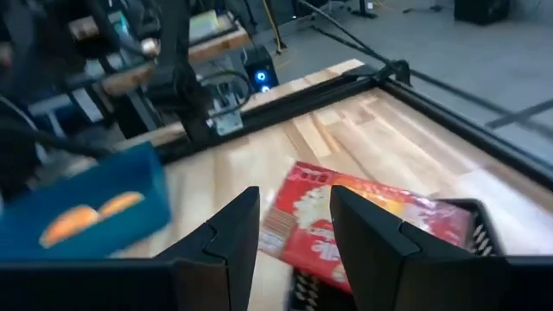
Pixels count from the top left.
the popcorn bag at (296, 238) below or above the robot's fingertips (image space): below
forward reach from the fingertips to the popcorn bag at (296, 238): 0.10 meters
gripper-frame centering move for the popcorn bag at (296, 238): 0.01 meters right and 0.09 meters down
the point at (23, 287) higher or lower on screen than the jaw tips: lower
